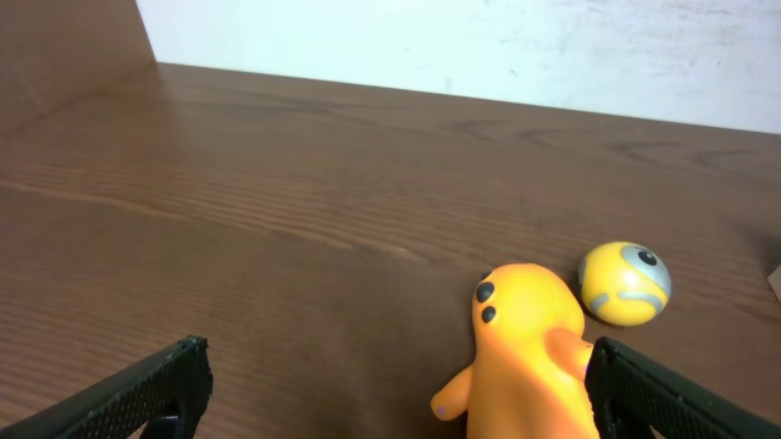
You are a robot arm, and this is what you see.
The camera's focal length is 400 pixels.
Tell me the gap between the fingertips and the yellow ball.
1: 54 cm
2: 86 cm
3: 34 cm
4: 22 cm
4
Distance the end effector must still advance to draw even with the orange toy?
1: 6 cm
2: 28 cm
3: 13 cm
1
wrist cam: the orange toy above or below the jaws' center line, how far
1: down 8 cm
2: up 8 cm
1
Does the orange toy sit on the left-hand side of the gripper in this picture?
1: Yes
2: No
2
